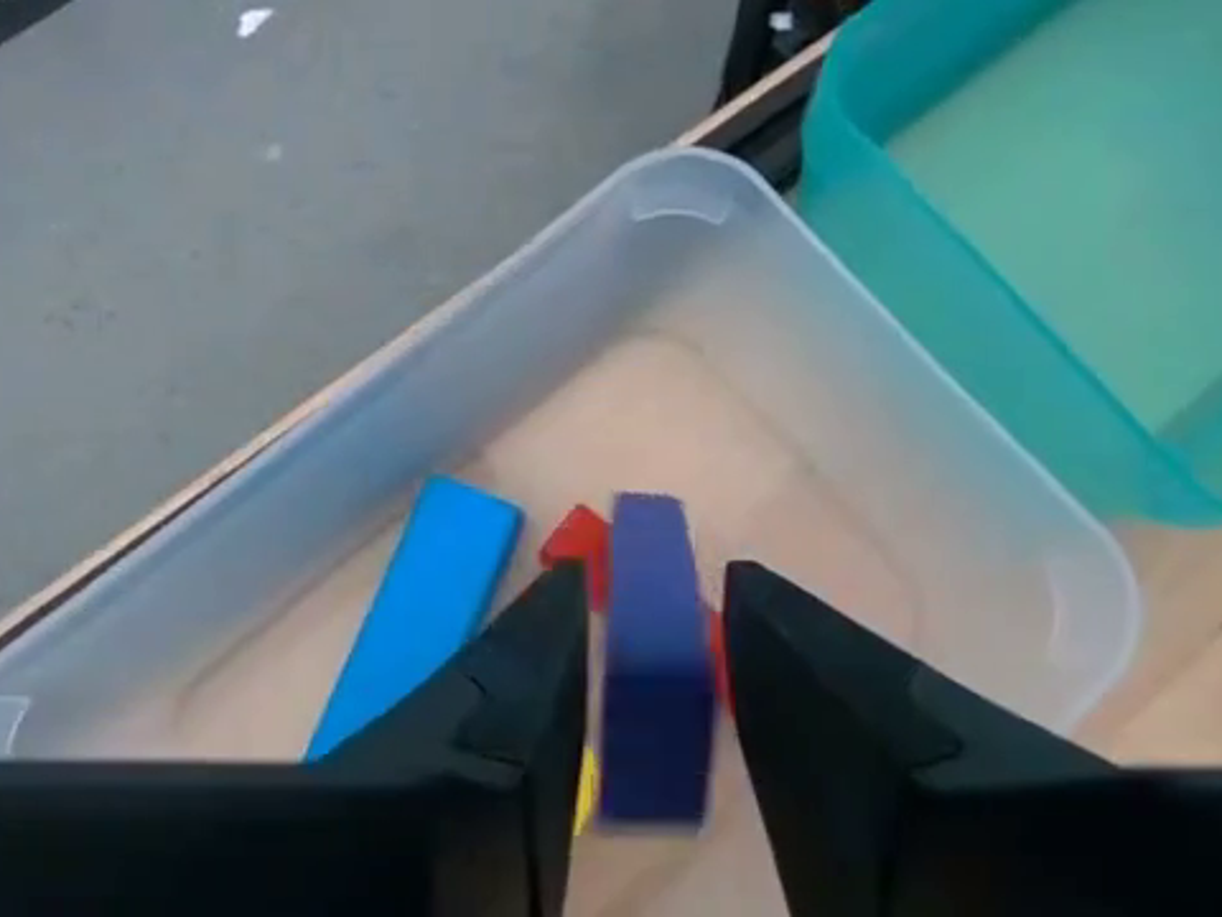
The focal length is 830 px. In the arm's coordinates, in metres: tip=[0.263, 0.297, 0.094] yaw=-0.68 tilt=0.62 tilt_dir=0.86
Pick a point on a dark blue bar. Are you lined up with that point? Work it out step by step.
Dark blue bar: at (647, 648)
Spot straight below the gripper: (655, 610)
Gap right in the picture ≈ -0.004 m
Gap up in the picture ≈ -0.006 m
Picture right, in the arm's axes = (cos(yaw), sin(yaw)) = (cos(-0.68), sin(-0.68)) = (0.778, -0.629)
Picture up, in the arm's axes = (-sin(yaw), cos(yaw)) = (0.629, 0.778)
Move = gap right × picture right + gap up × picture up = -0.004 × (0.778, -0.629) + (-0.006) × (0.629, 0.778) = (-0.007, -0.002) m
Target = tip + move = (0.263, 0.297) + (-0.007, -0.002) = (0.256, 0.295) m
Distance to move = √((-0.007)² + (-0.002)²) = 0.007 m
Lined up (within 0.02 m)? 0.007 < 0.02, so yes
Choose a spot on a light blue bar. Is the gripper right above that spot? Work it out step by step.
Light blue bar: at (416, 612)
Spot straight below the gripper: (655, 610)
Gap right in the picture ≈ -0.046 m
Gap up in the picture ≈ 0.008 m
Picture right, in the arm's axes = (cos(yaw), sin(yaw)) = (cos(-0.68), sin(-0.68)) = (0.778, -0.629)
Picture up, in the arm's axes = (-sin(yaw), cos(yaw)) = (0.629, 0.778)
Move = gap right × picture right + gap up × picture up = -0.046 × (0.778, -0.629) + 0.008 × (0.629, 0.778) = (-0.031, 0.035) m
Target = tip + move = (0.263, 0.297) + (-0.031, 0.035) = (0.232, 0.332) m
Distance to move = √((-0.031)² + 0.035²) = 0.047 m
Lined up (within 0.02 m)? 0.047 ≥ 0.02, so no
